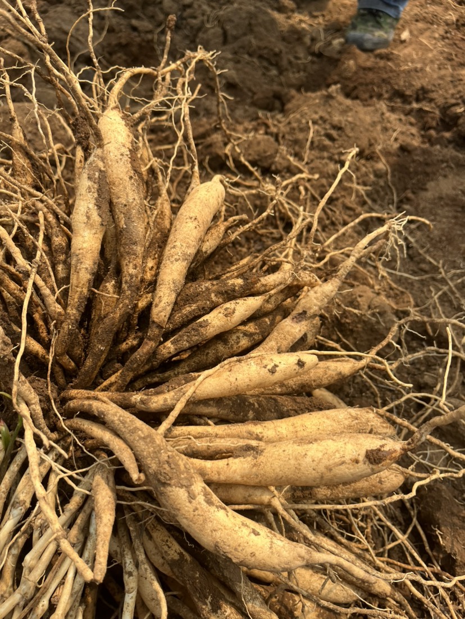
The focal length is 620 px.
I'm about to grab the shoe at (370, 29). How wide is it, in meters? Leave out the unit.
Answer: 0.114
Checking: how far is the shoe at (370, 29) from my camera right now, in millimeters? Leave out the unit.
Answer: 1689
